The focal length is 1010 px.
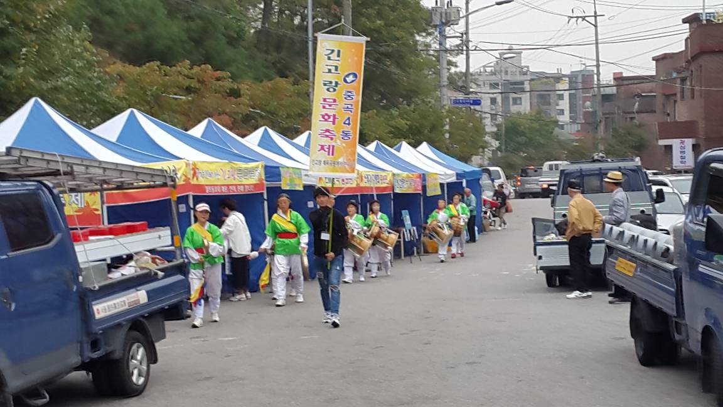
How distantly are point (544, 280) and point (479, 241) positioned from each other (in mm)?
14414

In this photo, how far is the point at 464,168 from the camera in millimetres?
36688

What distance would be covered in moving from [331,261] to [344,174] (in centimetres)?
460

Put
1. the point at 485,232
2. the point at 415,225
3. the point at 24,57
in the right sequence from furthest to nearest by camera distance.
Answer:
1. the point at 485,232
2. the point at 415,225
3. the point at 24,57

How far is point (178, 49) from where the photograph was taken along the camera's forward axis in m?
34.1

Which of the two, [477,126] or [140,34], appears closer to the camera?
[140,34]

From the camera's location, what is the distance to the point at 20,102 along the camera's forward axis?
17.6 metres

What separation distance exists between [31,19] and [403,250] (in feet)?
51.4

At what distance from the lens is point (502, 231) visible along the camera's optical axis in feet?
129

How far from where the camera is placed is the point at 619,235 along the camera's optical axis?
1095 cm

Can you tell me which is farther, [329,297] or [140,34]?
[140,34]

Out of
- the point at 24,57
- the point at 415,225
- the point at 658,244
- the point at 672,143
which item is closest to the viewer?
the point at 658,244

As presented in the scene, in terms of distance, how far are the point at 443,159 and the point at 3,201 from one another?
99.9ft

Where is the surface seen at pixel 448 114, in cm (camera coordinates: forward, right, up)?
(5053, 435, 444)

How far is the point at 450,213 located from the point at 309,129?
10480mm

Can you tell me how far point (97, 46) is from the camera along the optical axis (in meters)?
30.8

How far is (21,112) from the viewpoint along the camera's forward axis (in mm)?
15070

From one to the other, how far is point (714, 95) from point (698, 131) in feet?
9.31

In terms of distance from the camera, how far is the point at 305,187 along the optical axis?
22406 mm

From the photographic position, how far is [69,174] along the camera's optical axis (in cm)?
957

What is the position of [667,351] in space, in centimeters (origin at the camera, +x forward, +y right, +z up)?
(987, 299, -144)

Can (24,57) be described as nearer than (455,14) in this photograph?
Yes

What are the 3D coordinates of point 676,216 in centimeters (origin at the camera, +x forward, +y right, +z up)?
(2138, 666, -27)
